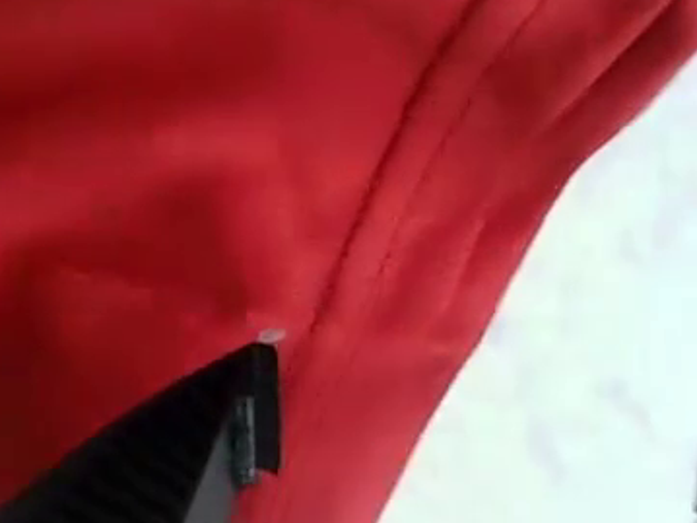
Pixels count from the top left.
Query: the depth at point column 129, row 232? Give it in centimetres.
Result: approximately 14.4 centimetres
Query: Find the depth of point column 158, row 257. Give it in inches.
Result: approximately 5.8 inches
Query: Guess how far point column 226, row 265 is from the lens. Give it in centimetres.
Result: approximately 14.8 centimetres
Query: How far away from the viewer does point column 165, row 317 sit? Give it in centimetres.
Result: approximately 14.9 centimetres
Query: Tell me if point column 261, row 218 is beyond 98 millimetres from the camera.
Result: yes
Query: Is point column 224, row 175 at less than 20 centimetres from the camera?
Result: yes
